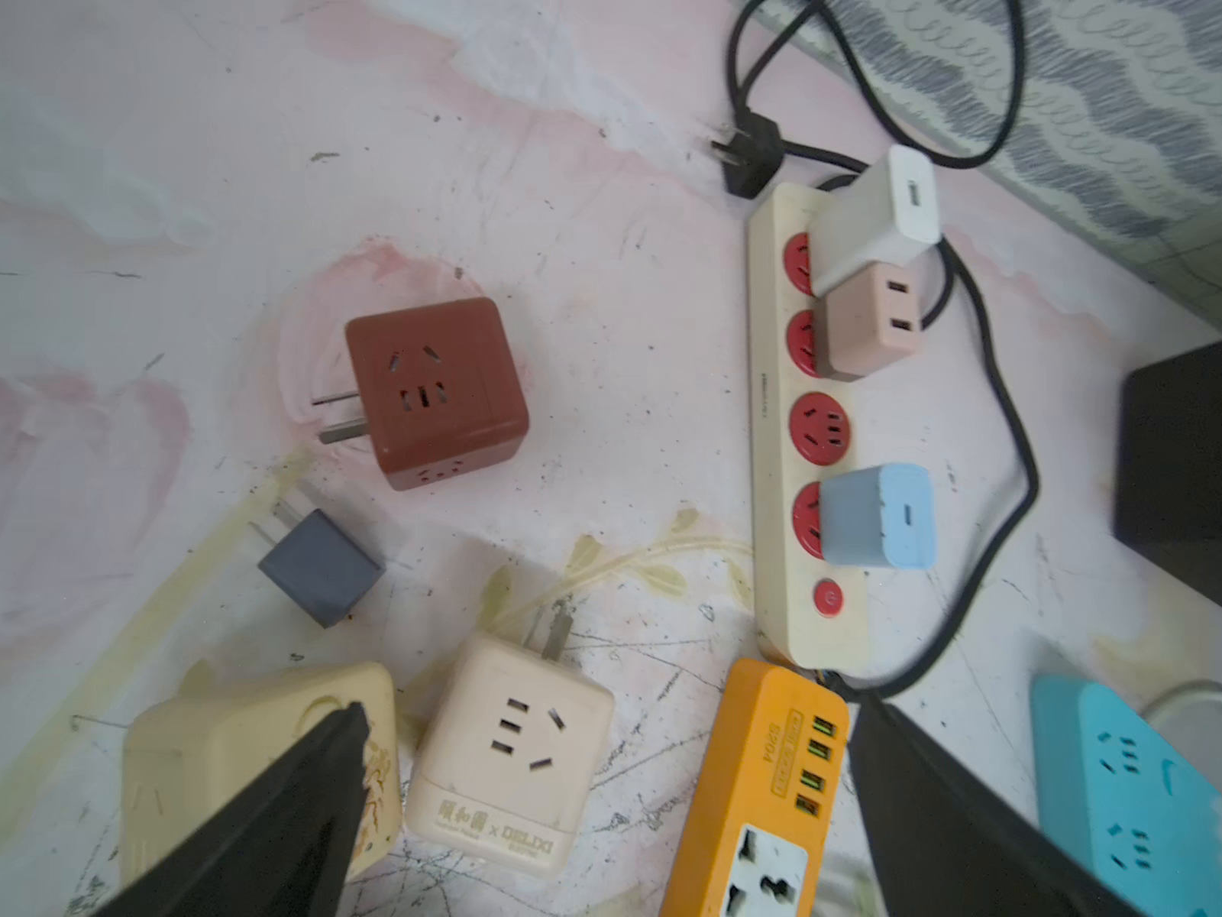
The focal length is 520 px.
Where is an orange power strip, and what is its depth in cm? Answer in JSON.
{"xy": [747, 864], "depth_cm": 21.2}
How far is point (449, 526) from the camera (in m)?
0.236
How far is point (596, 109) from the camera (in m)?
0.314
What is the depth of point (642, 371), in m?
0.283
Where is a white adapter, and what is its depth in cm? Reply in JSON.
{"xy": [508, 762], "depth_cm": 16.9}
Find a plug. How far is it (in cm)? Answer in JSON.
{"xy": [752, 157], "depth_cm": 30.3}
